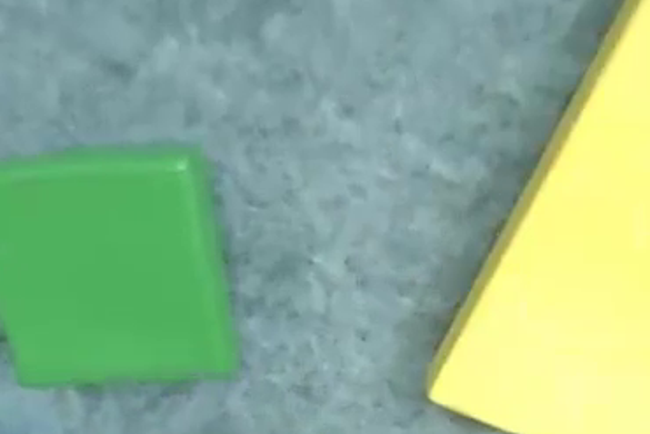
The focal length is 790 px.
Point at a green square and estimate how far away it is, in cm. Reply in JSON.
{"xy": [99, 245], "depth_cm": 11.7}
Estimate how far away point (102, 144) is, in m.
0.12
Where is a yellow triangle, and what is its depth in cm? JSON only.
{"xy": [598, 341], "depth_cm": 12.3}
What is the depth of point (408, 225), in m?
0.12
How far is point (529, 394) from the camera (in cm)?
12.7
